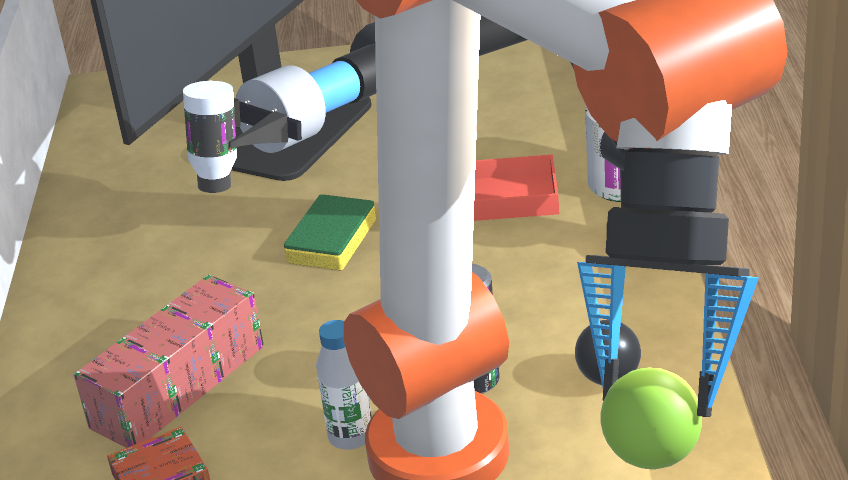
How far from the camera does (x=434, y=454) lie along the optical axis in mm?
1470

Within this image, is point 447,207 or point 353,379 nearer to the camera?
point 447,207

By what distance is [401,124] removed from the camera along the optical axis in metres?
1.230

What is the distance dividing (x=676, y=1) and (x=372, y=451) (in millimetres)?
582

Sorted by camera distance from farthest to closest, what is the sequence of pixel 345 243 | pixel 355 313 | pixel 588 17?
pixel 345 243 > pixel 355 313 > pixel 588 17

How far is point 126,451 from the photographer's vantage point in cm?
153.0

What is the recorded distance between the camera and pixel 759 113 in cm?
322.2

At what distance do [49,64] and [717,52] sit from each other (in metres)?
1.288

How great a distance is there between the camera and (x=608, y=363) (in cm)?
117.0

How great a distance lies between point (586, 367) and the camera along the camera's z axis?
1.559m

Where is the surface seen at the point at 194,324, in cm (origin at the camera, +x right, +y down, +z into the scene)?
(-23.7, 8.7, 161.2)

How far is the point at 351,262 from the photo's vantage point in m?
1.808

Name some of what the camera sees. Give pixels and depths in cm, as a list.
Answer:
- box [169, 361]: 157.2 cm

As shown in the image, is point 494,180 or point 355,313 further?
point 494,180

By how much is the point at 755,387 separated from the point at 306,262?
1.003 metres

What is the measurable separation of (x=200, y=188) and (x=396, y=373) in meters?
0.240

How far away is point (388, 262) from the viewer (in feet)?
4.413

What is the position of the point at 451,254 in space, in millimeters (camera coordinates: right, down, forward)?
(23, 12, 1324)
